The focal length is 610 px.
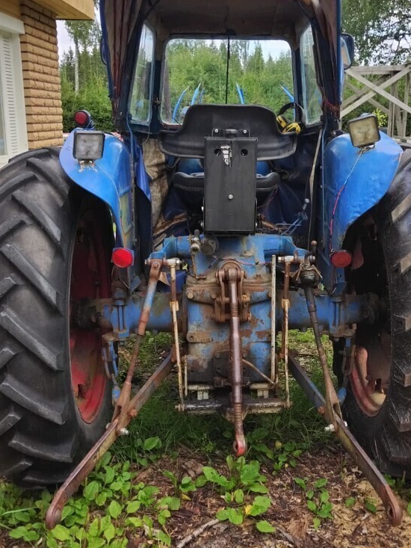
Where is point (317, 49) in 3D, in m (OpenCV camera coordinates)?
(0.57, -1.15, 3.08)

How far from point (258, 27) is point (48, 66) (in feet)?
16.4

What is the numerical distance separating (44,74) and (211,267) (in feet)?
20.1

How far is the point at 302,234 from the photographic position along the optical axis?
11.5 ft

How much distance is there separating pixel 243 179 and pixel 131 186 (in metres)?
0.67

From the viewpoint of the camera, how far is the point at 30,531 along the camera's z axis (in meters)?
2.33

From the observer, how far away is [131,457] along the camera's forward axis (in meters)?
2.82

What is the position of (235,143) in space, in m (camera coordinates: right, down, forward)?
(0.12, -0.53, 2.48)

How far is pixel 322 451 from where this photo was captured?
2886 millimetres

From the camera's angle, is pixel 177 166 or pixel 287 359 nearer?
pixel 287 359

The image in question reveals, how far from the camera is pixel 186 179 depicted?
2.98 meters

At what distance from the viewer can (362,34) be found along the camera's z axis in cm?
2239

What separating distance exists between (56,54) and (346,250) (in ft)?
21.6

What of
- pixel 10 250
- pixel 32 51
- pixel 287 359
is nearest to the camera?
pixel 10 250

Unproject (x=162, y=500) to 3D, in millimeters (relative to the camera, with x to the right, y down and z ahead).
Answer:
(-170, 904, 2466)

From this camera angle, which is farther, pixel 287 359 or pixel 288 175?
pixel 288 175

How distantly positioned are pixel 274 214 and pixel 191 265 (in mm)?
1280

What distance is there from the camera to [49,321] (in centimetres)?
224

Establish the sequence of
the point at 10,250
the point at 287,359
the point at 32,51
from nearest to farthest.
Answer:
the point at 10,250 → the point at 287,359 → the point at 32,51

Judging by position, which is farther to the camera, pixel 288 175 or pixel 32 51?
pixel 32 51

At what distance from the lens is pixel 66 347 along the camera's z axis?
2312mm

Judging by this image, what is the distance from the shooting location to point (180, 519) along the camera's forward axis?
2.41 meters

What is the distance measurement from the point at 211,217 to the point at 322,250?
0.78m
